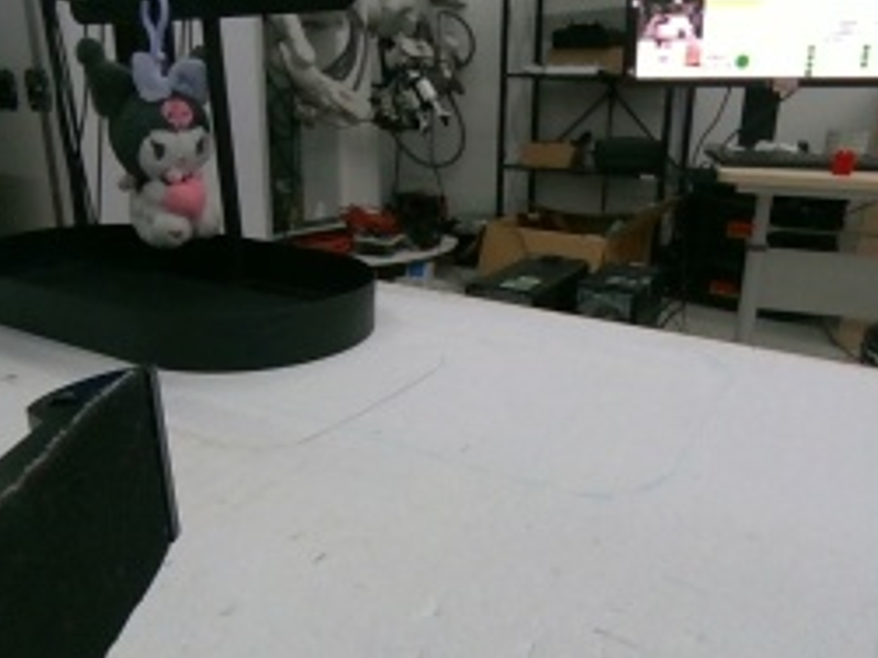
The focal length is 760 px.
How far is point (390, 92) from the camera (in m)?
3.006
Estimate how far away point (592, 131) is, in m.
3.227
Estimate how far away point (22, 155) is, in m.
2.116
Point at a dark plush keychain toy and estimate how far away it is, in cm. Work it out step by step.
Position in the image: (148, 96)
Edge pixels: (111, 134), (204, 104)
Size in pixels = sqrt((204 - 111)^2 + (134 - 104)^2) = 98 px
True size ≈ 6.0 cm
Depth = focal length * true size / size in pixels = 760 * 6.0 / 98 = 46.5 cm
